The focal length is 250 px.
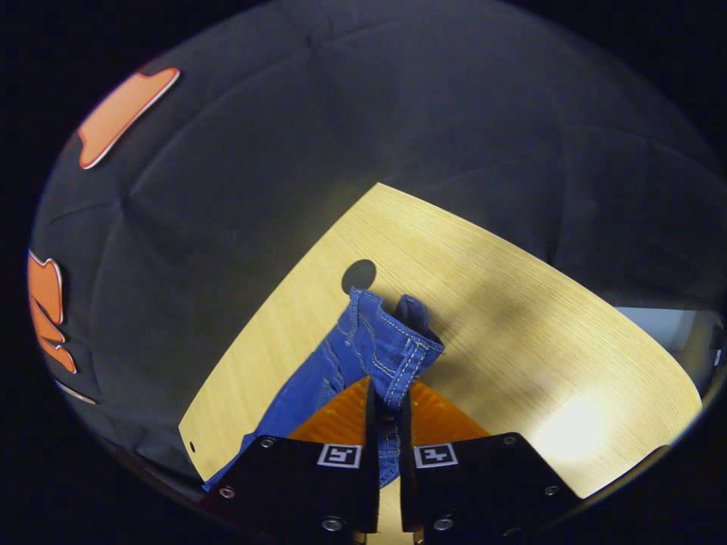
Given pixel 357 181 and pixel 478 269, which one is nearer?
pixel 478 269

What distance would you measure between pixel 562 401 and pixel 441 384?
0.105 m

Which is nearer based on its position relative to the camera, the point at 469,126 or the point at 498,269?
the point at 498,269

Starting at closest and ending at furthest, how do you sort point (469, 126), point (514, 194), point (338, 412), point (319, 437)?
point (319, 437)
point (338, 412)
point (469, 126)
point (514, 194)

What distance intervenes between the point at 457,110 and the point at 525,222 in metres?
0.305

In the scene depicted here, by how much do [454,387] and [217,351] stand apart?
1.471 ft

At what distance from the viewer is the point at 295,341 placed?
0.975 feet

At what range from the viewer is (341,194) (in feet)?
1.115

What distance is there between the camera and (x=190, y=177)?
0.690ft

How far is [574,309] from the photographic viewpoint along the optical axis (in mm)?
139

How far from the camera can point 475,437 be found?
2.63 inches

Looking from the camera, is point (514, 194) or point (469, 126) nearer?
point (469, 126)

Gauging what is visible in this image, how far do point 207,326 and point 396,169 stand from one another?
1.432 feet

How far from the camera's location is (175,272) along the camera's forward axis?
0.271 m

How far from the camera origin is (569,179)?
30.5 centimetres

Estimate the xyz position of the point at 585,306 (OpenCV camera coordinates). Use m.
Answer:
(0.178, 0.031, 0.133)

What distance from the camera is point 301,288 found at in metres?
0.346

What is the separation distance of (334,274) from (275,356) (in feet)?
0.511

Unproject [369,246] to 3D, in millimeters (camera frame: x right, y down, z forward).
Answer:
(7, -38, 307)

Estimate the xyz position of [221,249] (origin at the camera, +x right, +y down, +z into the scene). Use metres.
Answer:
(-0.198, -0.037, 0.296)

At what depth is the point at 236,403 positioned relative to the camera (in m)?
0.311

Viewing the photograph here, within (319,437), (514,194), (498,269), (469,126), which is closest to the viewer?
(319,437)

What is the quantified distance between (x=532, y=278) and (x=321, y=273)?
10.24 inches
